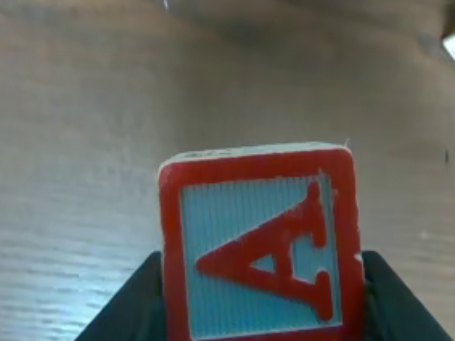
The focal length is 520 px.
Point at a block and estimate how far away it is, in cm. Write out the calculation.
Position in the image: (256, 201)
Edge pixels: (163, 260), (358, 241)
Span in the image = sqrt((358 - 163)**2 + (260 - 241)**2) = 196 px
Physical span ~ 2.9 cm
Distance from the camera = focal length * physical span / span in the image = 520 * 2.9 / 196 = 7.7 cm
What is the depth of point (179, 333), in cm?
7.6
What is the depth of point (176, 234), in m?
0.08
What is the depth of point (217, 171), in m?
0.08
